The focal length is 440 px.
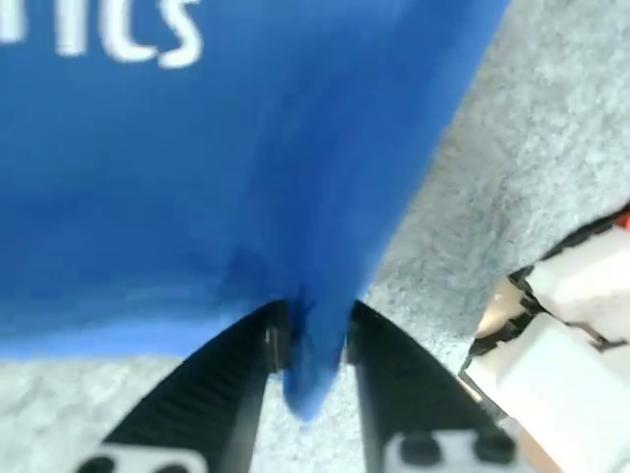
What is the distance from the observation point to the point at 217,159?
10.6 centimetres

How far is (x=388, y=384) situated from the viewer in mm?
95

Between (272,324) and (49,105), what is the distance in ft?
0.23

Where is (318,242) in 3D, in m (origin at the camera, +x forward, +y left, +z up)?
(0.130, -0.002, -0.002)

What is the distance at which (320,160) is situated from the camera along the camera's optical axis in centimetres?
11.6

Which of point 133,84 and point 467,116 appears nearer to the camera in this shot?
point 133,84

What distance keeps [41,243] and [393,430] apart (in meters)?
0.09

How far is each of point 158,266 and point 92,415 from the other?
0.06m

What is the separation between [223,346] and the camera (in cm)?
10.8

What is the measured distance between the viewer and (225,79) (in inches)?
3.80

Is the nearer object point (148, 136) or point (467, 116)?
point (148, 136)

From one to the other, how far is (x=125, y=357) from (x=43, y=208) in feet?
0.18

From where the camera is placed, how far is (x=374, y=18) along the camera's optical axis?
0.10 meters

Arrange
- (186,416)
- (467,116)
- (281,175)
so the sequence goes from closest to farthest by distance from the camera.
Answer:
(186,416) < (281,175) < (467,116)

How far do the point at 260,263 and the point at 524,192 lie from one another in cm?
10.6

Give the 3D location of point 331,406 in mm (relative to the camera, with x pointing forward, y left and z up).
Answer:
(189, -8, -72)

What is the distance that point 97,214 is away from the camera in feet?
0.33

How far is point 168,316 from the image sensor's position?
125 millimetres

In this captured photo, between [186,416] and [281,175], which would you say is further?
[281,175]

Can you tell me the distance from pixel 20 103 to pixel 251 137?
0.154 feet

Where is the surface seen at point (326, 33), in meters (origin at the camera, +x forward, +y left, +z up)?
(0.099, -0.003, 0.045)

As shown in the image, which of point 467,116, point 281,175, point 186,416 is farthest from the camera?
point 467,116

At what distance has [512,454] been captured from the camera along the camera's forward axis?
7.4cm
